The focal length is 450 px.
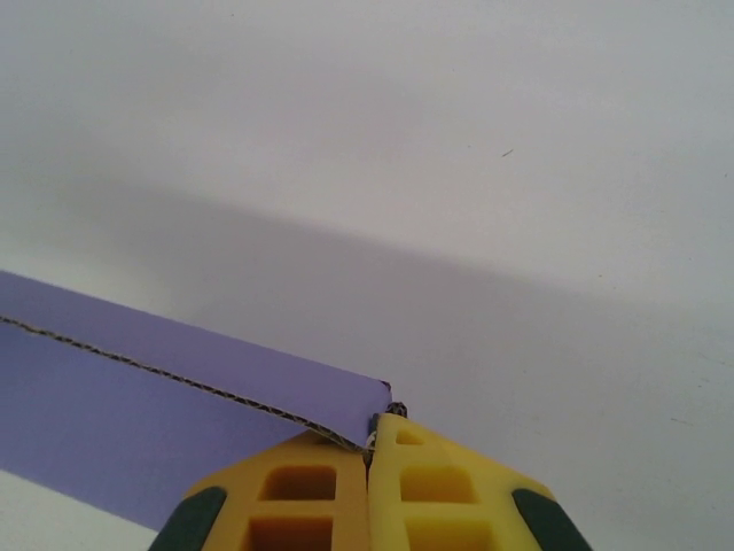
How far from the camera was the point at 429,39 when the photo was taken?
0.314m

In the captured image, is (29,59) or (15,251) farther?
(29,59)

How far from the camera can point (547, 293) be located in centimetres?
22.4

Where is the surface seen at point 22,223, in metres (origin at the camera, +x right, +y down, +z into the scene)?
(-0.228, -0.034, 0.291)

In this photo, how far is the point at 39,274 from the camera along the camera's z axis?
0.271 metres

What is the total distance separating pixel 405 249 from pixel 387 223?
0.066 feet

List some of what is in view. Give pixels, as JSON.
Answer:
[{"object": "paper box", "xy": [138, 425]}]

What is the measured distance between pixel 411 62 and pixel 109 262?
0.234 metres

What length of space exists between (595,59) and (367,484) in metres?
0.314

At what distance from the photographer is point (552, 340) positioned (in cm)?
21.4

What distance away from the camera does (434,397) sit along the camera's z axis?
21.0cm

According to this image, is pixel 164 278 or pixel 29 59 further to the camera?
pixel 29 59

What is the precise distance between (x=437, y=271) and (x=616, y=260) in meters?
0.091

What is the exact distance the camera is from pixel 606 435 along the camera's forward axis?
19.3 cm

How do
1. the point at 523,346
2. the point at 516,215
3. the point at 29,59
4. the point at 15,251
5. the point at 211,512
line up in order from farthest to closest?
1. the point at 29,59
2. the point at 15,251
3. the point at 516,215
4. the point at 523,346
5. the point at 211,512

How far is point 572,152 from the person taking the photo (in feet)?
0.845

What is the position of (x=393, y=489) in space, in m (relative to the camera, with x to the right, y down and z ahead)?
(0.004, 0.031, 0.065)

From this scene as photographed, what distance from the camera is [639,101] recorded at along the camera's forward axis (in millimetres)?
267
